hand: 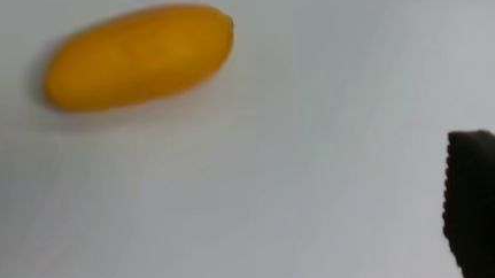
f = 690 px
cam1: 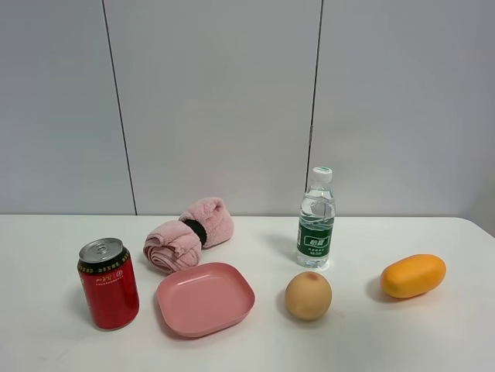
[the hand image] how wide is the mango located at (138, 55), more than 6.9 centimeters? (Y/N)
N
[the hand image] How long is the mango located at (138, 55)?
11.1 centimeters
